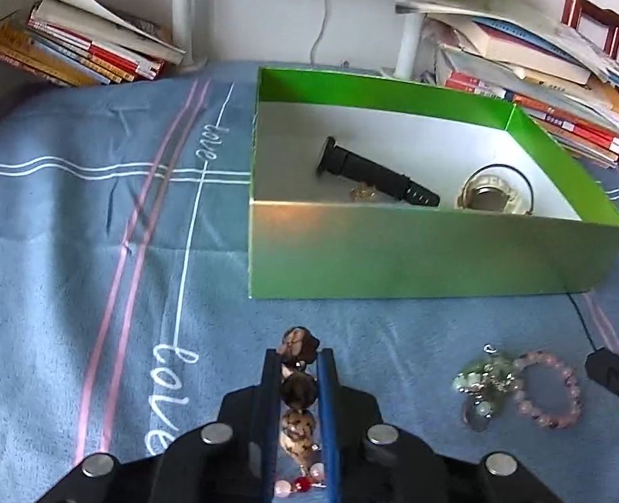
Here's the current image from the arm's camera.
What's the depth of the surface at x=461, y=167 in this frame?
The depth is 37.6 cm.
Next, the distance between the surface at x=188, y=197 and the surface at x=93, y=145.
About 14.8 cm, straight-line.
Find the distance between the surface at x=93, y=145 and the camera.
Around 34.1 cm.
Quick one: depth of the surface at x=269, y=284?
Looks like 22.0 cm.
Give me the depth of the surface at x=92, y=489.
Its depth is about 5.4 cm.
